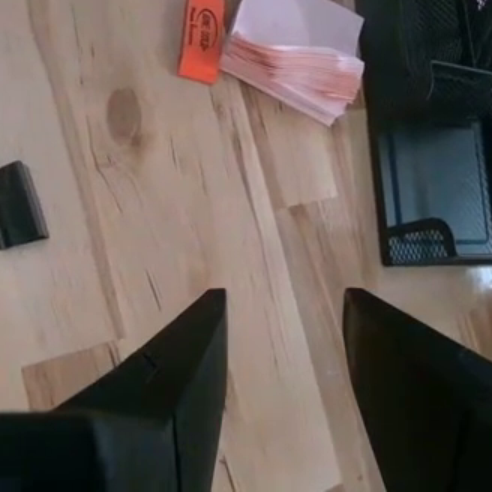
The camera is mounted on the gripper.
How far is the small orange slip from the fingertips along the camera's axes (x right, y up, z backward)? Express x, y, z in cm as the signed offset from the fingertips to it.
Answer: (-3.3, 11.5, -13.9)
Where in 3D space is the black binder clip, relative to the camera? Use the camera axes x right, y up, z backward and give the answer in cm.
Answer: (-9.4, 0.7, -19.7)
